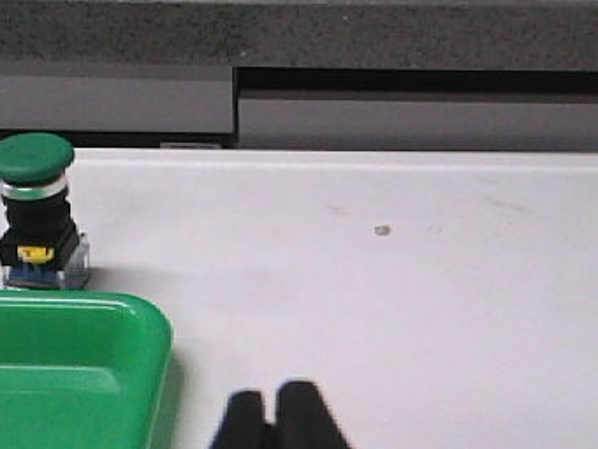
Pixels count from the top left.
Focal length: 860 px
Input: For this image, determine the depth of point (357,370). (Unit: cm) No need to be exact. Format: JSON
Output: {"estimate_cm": 37}
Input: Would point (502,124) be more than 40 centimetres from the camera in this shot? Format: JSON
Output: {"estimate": true}
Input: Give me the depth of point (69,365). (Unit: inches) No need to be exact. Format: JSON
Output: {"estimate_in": 14}
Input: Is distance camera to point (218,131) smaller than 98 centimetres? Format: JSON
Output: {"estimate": true}
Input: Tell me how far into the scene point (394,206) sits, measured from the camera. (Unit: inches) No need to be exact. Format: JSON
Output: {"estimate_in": 19}
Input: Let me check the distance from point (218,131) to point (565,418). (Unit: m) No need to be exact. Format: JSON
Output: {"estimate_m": 0.29}
